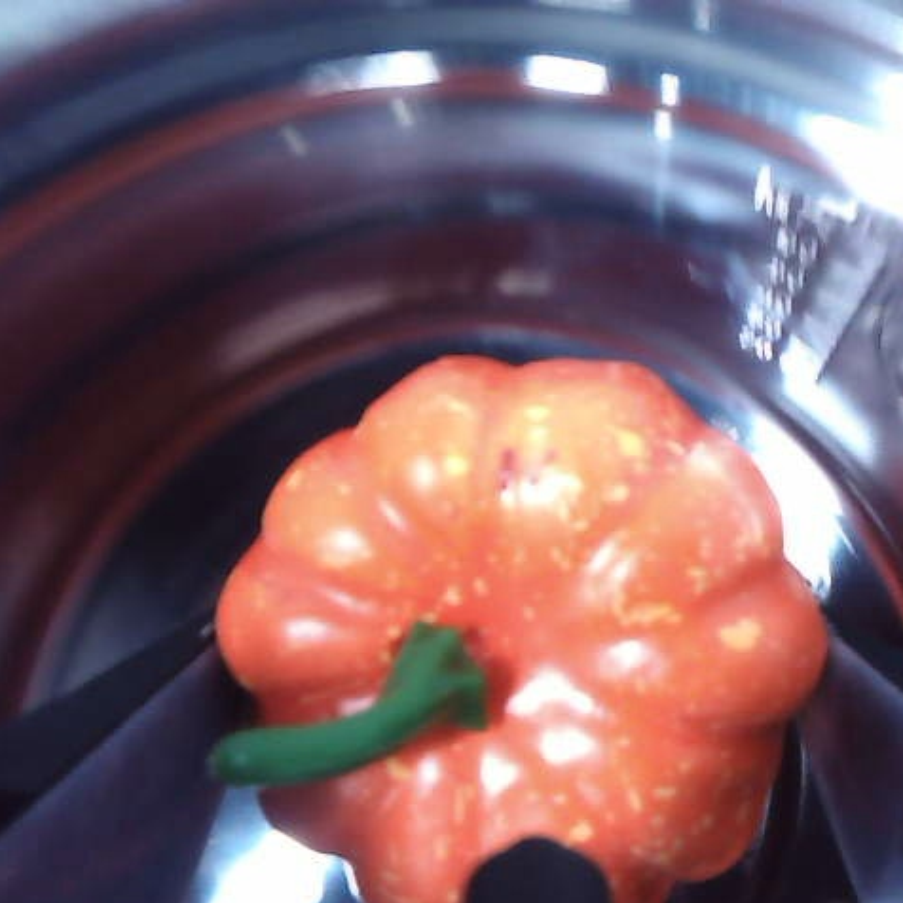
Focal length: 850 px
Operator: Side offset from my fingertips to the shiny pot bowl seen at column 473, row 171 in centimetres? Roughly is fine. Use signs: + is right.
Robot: -1
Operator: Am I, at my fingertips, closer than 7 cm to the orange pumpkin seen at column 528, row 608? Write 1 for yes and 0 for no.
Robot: 1
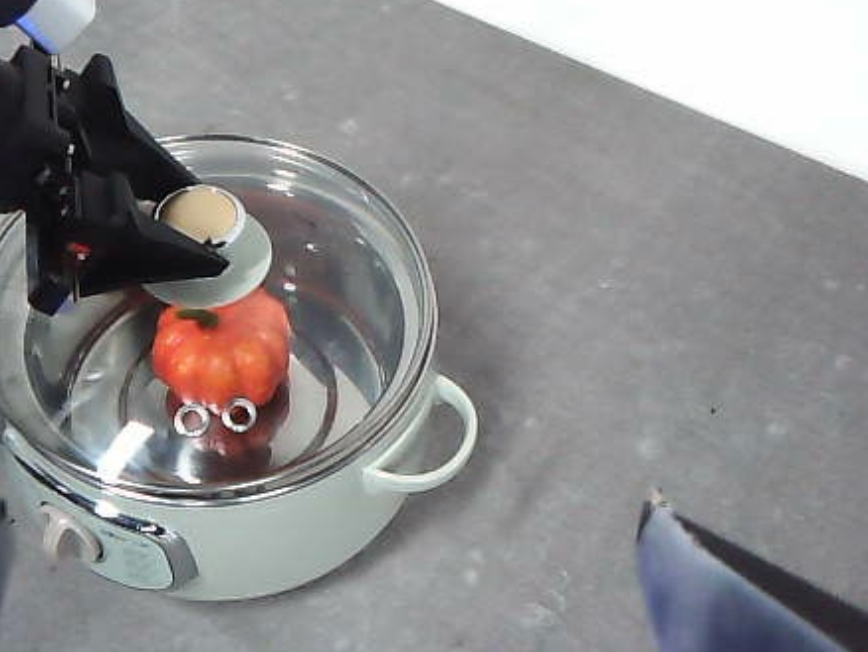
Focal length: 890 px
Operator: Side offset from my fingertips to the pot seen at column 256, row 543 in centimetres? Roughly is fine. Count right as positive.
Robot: -4
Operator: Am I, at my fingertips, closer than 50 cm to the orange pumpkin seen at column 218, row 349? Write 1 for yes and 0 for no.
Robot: 1
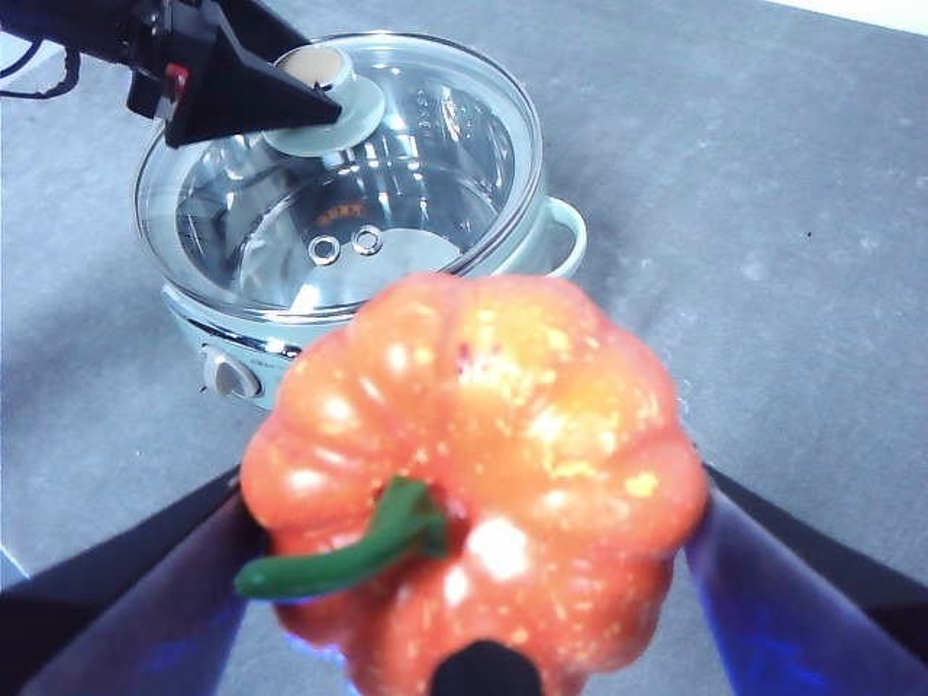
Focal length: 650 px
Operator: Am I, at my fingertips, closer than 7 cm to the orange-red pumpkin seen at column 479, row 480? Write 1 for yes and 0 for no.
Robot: 1
